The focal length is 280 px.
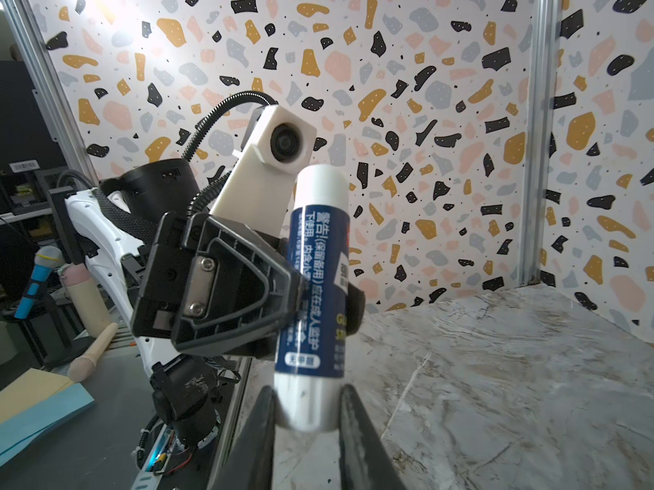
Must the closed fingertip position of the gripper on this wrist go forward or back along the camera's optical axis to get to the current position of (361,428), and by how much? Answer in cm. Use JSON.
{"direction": "back", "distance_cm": 2.1}

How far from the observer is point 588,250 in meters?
0.607

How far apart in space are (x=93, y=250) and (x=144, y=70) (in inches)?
16.52

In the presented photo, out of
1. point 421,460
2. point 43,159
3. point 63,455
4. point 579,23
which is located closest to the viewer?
point 421,460

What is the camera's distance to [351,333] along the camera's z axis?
0.114 metres

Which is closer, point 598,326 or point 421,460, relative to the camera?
point 421,460

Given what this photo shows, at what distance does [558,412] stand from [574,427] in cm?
2.3

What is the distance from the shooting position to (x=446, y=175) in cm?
68.7

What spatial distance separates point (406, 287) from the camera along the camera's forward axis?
29.99 inches

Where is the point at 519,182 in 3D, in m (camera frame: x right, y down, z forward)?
(0.461, -0.142, 0.698)

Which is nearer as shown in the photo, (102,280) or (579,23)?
(102,280)

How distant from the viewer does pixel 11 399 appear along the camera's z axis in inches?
21.06

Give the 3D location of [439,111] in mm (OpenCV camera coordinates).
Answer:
(254, -285, 646)

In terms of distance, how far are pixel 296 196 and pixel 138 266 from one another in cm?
23.8

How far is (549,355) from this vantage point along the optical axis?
510mm

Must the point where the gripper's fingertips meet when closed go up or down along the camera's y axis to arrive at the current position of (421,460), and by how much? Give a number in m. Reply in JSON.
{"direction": "down", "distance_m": 0.219}

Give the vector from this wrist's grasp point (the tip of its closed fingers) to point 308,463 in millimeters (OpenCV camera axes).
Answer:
(-20, 241, 297)

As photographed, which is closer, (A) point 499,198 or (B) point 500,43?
(B) point 500,43

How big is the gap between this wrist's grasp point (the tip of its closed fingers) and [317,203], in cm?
6.5

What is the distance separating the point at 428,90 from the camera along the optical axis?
633 mm

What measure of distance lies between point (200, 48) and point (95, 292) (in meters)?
0.682

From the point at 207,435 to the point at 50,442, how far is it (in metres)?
0.313

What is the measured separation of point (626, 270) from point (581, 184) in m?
0.170

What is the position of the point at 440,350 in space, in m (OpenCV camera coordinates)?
(0.218, 0.193, 0.553)

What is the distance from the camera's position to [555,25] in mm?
582

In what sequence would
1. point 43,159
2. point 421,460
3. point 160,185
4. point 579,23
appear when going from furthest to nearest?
point 43,159 > point 579,23 > point 421,460 > point 160,185

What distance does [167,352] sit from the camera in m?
0.387
